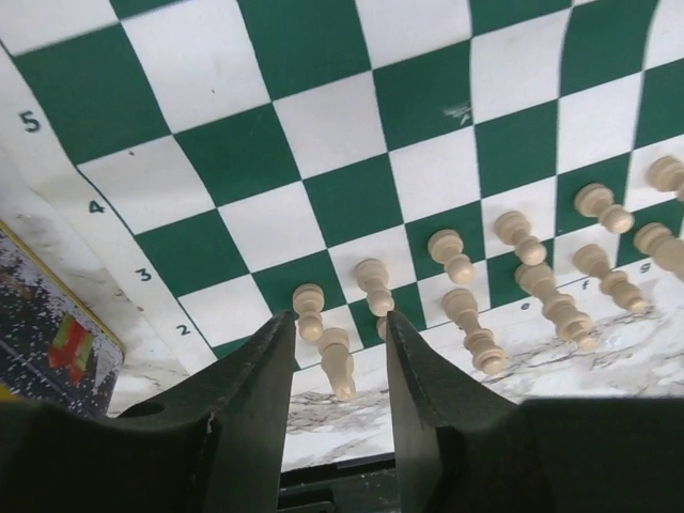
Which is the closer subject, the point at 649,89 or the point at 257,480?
the point at 257,480

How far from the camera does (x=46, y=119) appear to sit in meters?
0.161

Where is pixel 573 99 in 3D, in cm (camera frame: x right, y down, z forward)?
(9.6, -6.5, 18.7)

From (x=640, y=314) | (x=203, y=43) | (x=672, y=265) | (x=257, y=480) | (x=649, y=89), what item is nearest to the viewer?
(x=257, y=480)

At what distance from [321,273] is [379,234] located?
3.4cm

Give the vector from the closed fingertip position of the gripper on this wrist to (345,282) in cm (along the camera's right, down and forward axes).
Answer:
(0.3, -0.8, 7.8)

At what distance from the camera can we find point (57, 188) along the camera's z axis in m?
0.175

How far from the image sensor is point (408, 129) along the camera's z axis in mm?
185

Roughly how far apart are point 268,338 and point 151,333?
138 millimetres

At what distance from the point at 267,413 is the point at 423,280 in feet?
0.476

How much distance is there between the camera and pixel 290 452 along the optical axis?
311 millimetres

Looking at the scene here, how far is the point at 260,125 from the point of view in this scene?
0.568 feet

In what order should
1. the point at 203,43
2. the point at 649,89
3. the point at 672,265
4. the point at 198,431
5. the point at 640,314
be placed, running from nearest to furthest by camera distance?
the point at 198,431 → the point at 203,43 → the point at 649,89 → the point at 672,265 → the point at 640,314

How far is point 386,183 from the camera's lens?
19.8 centimetres

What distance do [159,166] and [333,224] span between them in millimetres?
74

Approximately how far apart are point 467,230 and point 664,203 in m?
0.107

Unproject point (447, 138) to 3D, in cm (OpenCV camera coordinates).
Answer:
(4.4, -4.9, 18.9)

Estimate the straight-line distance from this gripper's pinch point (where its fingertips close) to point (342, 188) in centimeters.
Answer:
6.8

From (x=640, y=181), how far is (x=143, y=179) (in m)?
0.224

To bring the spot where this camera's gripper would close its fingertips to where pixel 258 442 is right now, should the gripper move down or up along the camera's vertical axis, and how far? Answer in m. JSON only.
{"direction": "down", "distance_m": 0.018}

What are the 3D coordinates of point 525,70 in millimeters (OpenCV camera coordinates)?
(71, -72, 176)

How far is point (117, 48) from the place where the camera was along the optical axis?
153 mm

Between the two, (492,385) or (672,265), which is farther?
(492,385)

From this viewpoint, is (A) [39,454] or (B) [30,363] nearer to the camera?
(A) [39,454]

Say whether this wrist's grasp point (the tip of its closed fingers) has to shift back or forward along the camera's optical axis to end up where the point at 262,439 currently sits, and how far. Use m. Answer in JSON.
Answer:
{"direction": "back", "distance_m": 0.049}

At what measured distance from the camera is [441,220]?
0.703 feet

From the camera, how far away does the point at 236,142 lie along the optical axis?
17.6 cm
